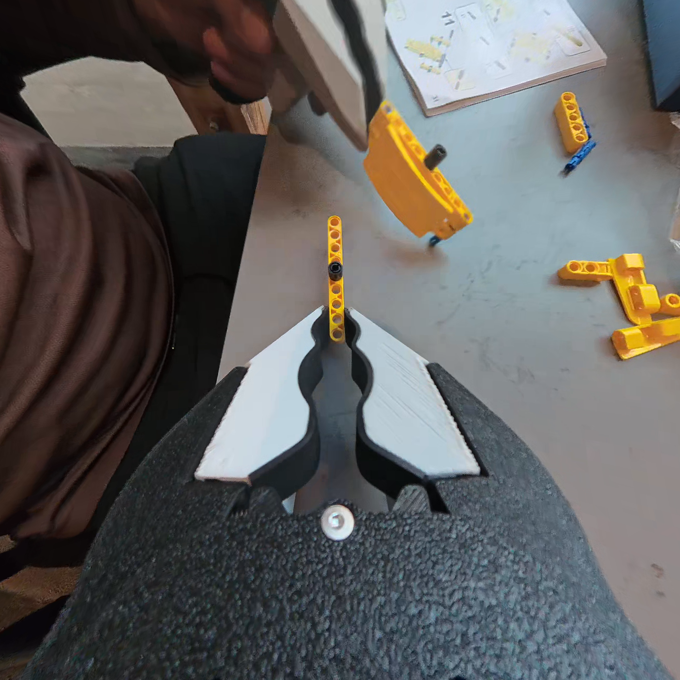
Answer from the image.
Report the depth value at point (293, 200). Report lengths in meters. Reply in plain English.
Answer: Along the camera's viewing axis, point (293, 200) is 0.183 metres out.
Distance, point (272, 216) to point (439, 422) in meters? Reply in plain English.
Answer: Point (272, 216) and point (439, 422) are 0.161 metres apart.
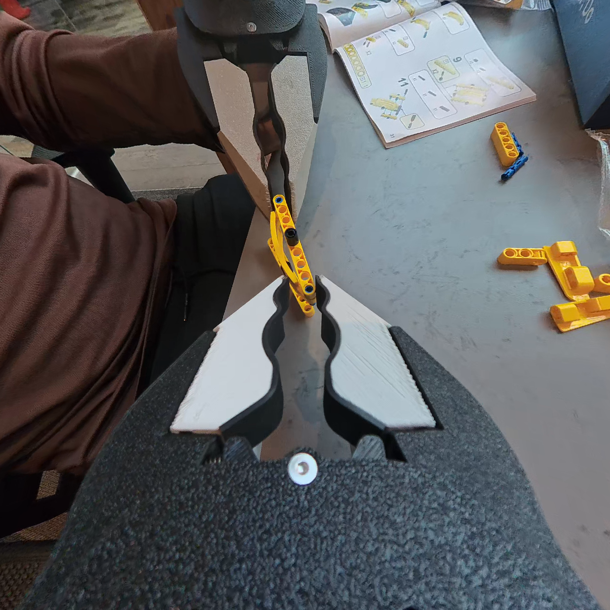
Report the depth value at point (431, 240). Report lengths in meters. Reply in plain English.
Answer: Along the camera's viewing axis, point (431, 240) is 0.181 metres out.
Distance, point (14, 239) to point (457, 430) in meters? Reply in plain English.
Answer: Point (14, 239) and point (457, 430) are 0.322 metres apart.
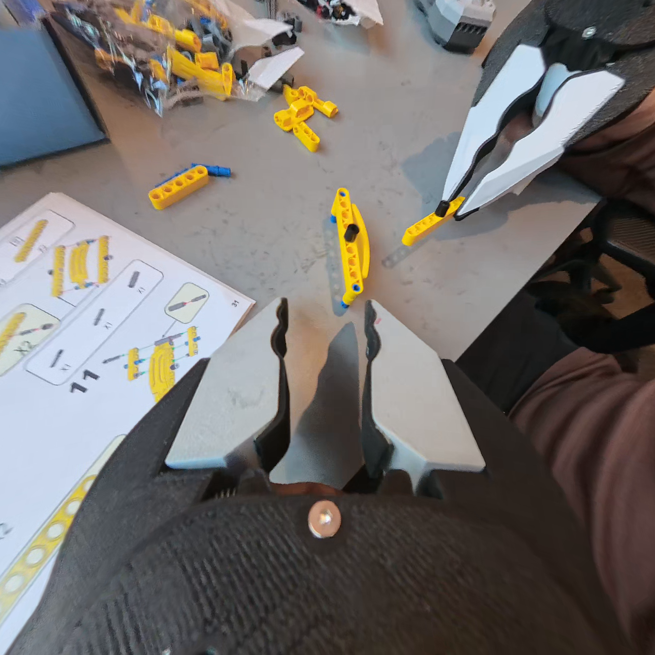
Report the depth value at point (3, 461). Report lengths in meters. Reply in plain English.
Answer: Along the camera's viewing axis, point (3, 461) is 0.109 metres out.
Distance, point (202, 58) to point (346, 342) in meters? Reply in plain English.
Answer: Point (202, 58) and point (346, 342) are 0.223 metres apart.
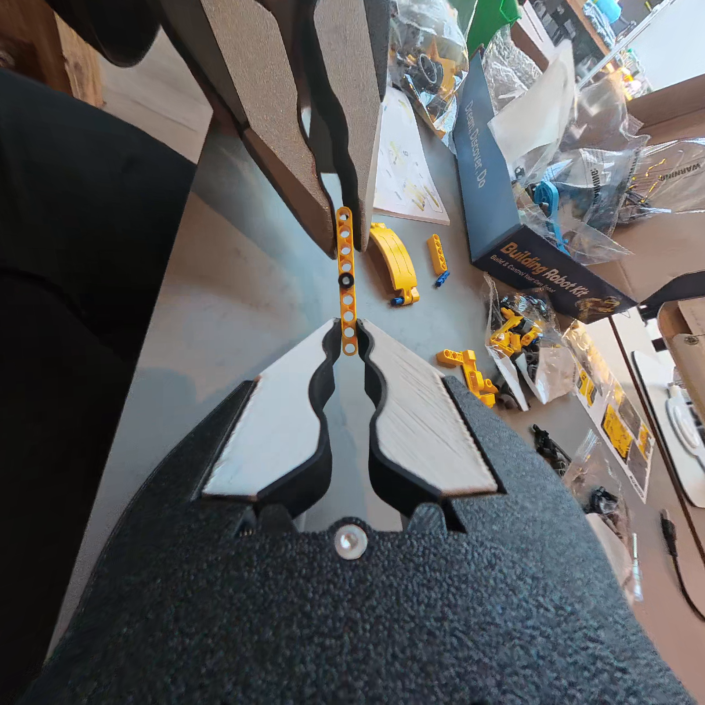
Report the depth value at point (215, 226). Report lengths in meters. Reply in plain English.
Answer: Along the camera's viewing axis, point (215, 226) is 0.168 metres out.
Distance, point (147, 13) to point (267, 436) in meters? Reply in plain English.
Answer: Point (147, 13) and point (267, 436) are 0.273 metres apart.
